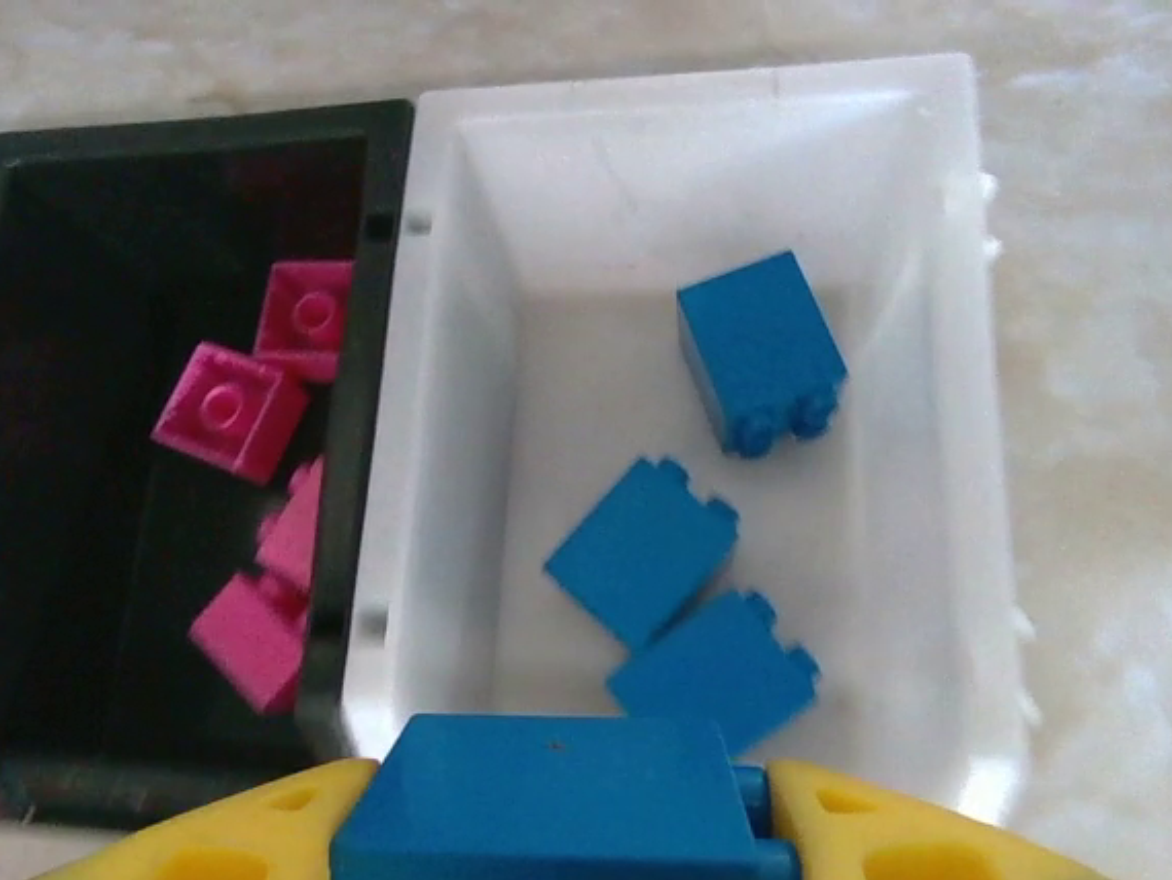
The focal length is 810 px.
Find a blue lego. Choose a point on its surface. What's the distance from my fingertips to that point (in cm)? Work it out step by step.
Where the fingertips would meet: pixel (538, 807), depth ~ 9.3 cm
Blue lego: pixel (543, 852), depth ~ 6.3 cm
Forward = object depth - fingertip depth = 6.3 - 9.3 = -3.0 cm
Right of the fingertips ~ 0.0 cm
Down from the fingertips ~ -0.8 cm
Total distance = sqrt(forward**2 + right**2 + down**2) = sqrt((-3.0)**2 + 0.0**2 + (-0.8)**2) = 3.1 cm
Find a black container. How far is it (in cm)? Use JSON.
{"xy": [186, 151], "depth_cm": 20.0}
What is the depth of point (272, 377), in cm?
24.0
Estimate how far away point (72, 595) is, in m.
0.233
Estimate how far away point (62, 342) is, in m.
0.227
